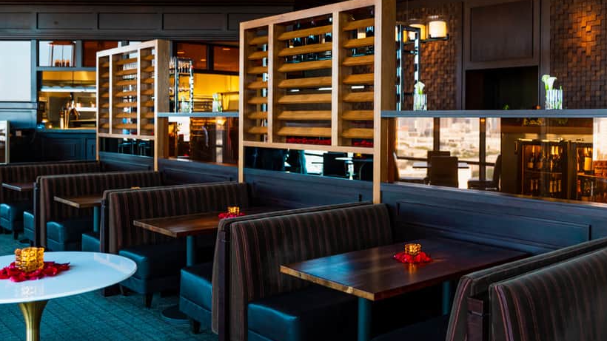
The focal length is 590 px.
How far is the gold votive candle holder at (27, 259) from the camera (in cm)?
250.4
